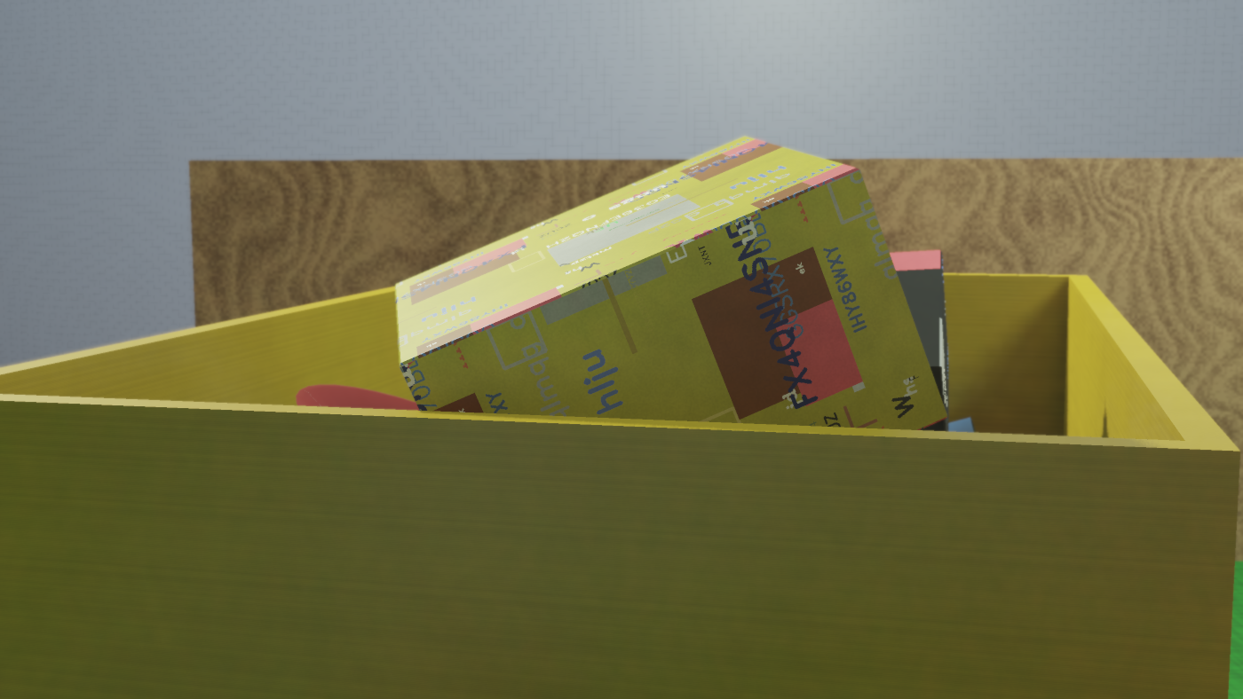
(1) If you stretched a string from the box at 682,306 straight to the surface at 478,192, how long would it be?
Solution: 63.8 cm
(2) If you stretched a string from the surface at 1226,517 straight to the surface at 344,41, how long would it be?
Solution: 415.5 cm
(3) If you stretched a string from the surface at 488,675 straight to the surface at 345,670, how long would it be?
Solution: 4.4 cm
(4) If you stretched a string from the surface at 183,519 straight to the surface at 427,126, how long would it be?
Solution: 390.6 cm
